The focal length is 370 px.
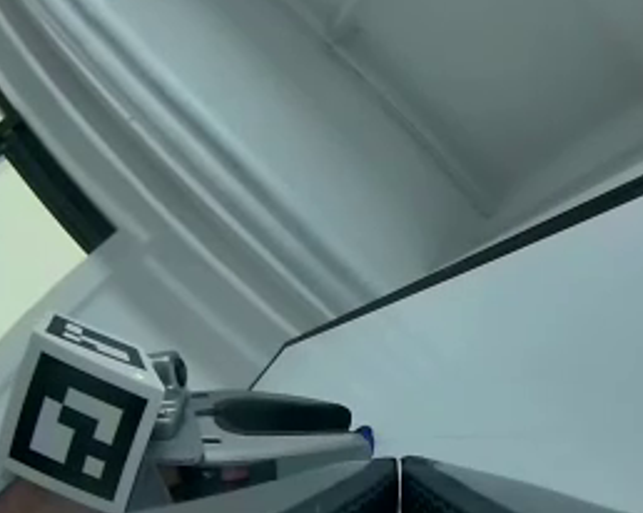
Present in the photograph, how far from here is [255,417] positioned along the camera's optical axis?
24.6 cm

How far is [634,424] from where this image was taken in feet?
0.331

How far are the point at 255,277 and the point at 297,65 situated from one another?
1.167 m

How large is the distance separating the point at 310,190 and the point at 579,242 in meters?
1.515

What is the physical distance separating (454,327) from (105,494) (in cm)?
24.9

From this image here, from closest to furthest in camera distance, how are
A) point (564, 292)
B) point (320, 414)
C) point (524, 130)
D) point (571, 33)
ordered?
1. point (564, 292)
2. point (320, 414)
3. point (571, 33)
4. point (524, 130)

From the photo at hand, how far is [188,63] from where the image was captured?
1.691 m

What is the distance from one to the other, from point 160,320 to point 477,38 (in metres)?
1.942

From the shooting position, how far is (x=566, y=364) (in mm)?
153

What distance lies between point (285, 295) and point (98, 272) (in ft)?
2.383

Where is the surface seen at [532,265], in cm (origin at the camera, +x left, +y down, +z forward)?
(-15.5, 0.6, 25.1)

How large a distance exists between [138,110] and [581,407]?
4.959 feet

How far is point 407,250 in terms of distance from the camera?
1785 millimetres

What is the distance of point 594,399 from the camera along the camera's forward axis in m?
0.125

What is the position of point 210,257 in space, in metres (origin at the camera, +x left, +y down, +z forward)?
(0.445, 0.004, 1.527)

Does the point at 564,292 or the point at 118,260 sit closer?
the point at 564,292

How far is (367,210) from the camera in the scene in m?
1.771

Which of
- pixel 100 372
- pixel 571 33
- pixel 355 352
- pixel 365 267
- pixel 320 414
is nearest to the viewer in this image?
pixel 100 372

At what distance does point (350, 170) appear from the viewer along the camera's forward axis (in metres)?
1.808

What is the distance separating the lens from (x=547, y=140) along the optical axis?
1.772m

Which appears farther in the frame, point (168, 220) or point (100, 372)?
point (168, 220)

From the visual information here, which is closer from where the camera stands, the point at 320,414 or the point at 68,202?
the point at 320,414

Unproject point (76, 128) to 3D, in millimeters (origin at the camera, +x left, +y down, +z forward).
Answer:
(1071, -545, 1512)
